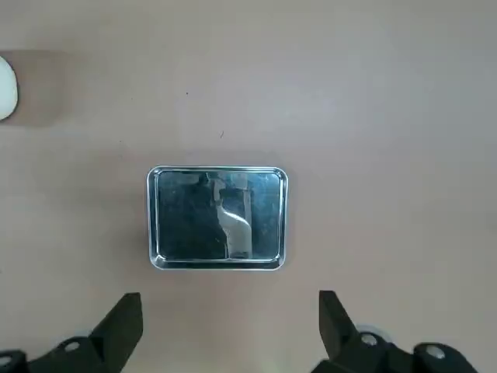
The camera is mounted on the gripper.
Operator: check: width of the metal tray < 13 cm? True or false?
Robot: false
